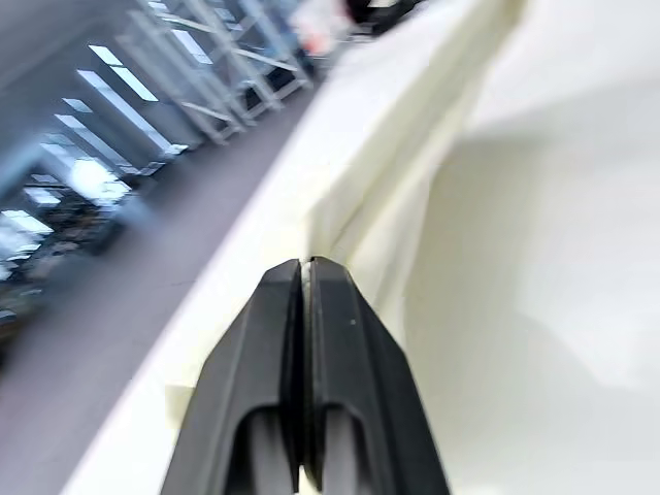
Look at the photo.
Relative to point (304, 242), how far back does point (84, 471) sit? Answer: 22.3 cm
Relative to point (331, 213), how far back does point (389, 33) sit? Answer: 77.1 cm
what depth is point (355, 242) at Answer: 11.9 cm
Are the camera and point (387, 193) separated by more than 30 cm? (yes/no) Answer: No
Measure the straight-line distance from point (389, 33) to point (304, 242). Answer: 101.9 cm
depth from camera for point (387, 158) Answer: 12.5 cm
Calculate the distance from point (387, 158) to point (387, 193). Answer: 1.4 cm
